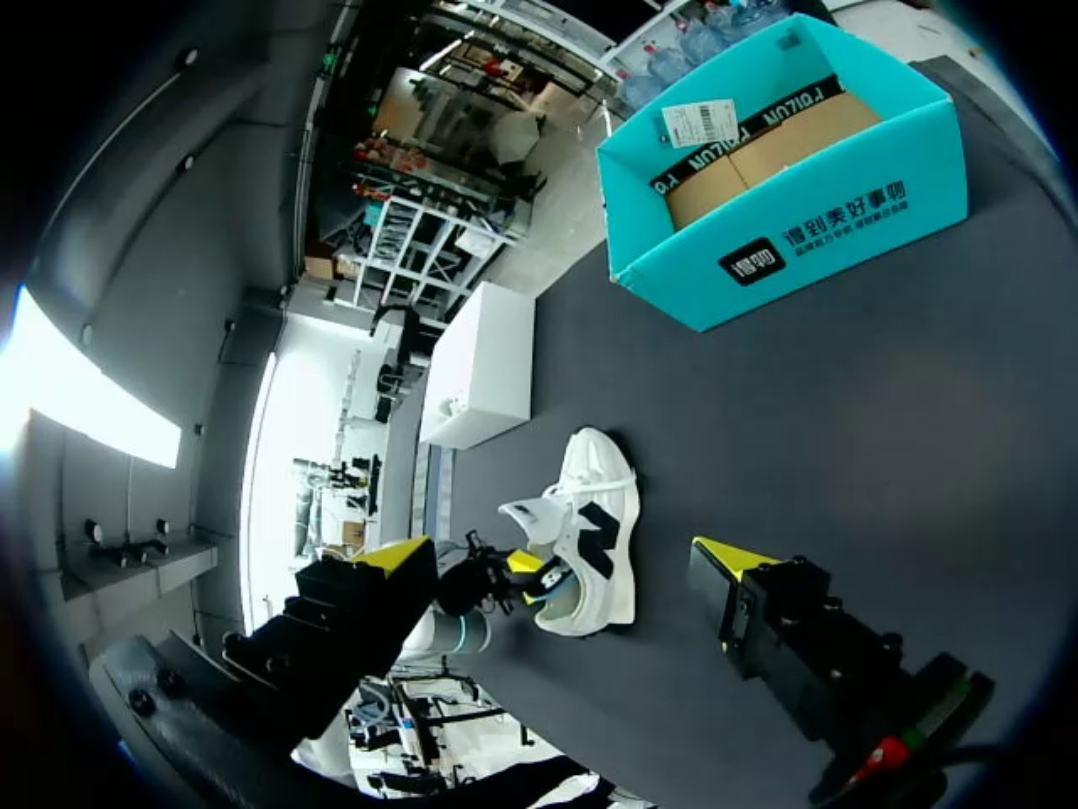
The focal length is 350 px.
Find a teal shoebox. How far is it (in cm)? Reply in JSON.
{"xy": [753, 240], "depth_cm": 25.8}
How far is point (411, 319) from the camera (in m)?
3.478
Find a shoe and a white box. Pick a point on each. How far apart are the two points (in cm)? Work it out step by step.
Shoe: pixel (581, 521), depth ≈ 42.8 cm
White box: pixel (480, 361), depth ≈ 68.5 cm
Gap in the image plane ≈ 30.5 cm
Depth gap = 68.5 - 42.8 = 25.7 cm
Straight-line distance = √(gap in the image plane² + depth gap²) = √(30.5² + 25.7²) = 39.9 cm
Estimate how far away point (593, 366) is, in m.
0.594
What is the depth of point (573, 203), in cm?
253.0
